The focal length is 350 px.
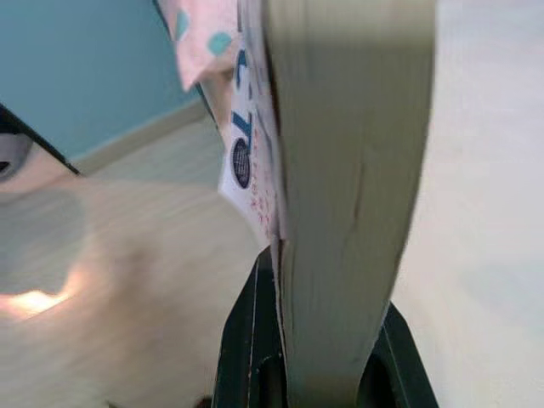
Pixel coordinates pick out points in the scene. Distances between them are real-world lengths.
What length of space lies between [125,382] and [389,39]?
3.015 ft

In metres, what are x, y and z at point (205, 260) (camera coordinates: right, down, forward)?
(-0.167, 0.153, 0.857)

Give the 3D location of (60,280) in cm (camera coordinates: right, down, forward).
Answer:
(-55.6, 21.3, 89.8)

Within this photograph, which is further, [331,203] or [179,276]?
[179,276]

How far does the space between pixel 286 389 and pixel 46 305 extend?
1.012m

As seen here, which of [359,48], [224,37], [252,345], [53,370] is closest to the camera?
[359,48]

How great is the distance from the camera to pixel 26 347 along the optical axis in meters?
0.834

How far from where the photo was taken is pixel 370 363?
2.61 inches

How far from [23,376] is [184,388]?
396 millimetres

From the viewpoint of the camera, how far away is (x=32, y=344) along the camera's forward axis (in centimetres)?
83.5

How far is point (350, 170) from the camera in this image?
0.050 metres

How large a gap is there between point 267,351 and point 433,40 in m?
0.058

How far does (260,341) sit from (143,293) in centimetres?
86.5

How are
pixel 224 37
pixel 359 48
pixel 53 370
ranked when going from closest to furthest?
pixel 359 48 < pixel 224 37 < pixel 53 370

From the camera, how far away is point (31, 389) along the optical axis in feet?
2.622

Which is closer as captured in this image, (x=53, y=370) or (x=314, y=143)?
(x=314, y=143)

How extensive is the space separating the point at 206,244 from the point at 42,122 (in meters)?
0.543

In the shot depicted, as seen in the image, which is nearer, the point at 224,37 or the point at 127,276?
the point at 224,37

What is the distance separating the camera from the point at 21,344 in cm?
83.7

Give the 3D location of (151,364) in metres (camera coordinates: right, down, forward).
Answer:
(-0.277, 0.380, 0.785)

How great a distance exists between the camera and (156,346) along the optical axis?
79.6 centimetres

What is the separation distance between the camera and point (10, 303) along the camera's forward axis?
0.884 m

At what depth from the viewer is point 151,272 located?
2.843 feet
